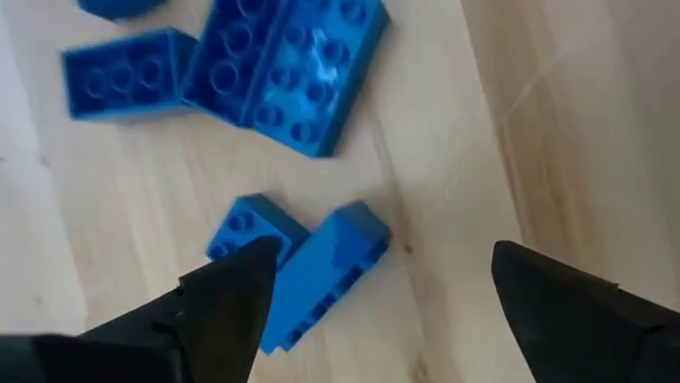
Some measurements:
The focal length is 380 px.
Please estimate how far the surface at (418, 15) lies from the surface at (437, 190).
about 2.7 inches
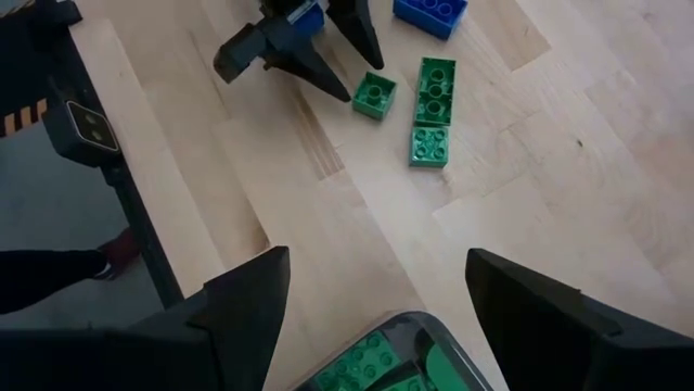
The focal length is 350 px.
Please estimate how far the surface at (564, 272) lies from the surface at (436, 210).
about 4.8 inches
